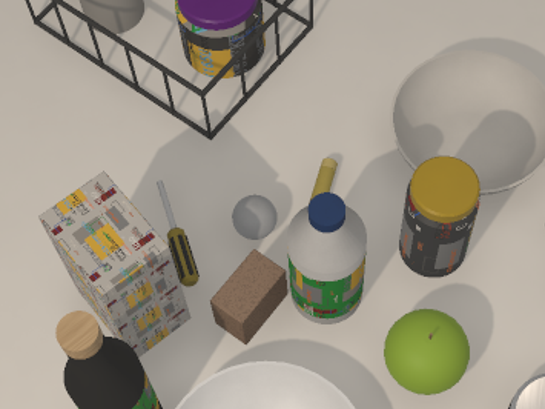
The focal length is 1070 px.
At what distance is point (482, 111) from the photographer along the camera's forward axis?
107.8 cm

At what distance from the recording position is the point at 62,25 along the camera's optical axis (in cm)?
110.9

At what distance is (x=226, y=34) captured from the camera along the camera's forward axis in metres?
1.045

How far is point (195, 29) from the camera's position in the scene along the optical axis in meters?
1.048

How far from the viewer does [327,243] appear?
866 millimetres

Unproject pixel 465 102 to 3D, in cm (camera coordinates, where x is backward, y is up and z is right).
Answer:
(-108.4, 10.4, 19.7)

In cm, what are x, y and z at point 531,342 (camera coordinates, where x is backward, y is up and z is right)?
(-96.9, -12.5, 23.7)

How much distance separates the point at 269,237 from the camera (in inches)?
40.53

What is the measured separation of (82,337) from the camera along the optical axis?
745 mm

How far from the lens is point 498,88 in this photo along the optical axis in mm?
1076
